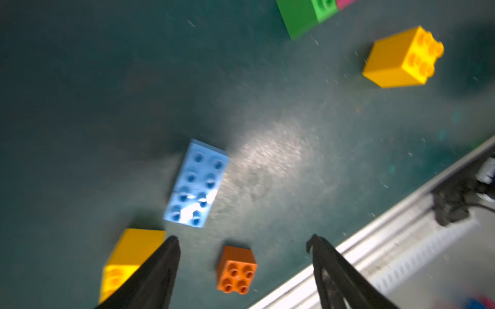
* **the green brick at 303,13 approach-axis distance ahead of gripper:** 9 centimeters
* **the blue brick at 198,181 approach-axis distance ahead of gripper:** 5 centimeters
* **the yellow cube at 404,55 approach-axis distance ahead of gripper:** 9 centimeters
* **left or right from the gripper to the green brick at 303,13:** Right
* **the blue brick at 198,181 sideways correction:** 4 centimeters left
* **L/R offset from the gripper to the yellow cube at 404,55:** 13 centimeters right
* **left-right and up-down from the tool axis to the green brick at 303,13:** 4 centimeters right, 11 centimeters up
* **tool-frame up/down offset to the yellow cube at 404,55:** 9 centimeters up
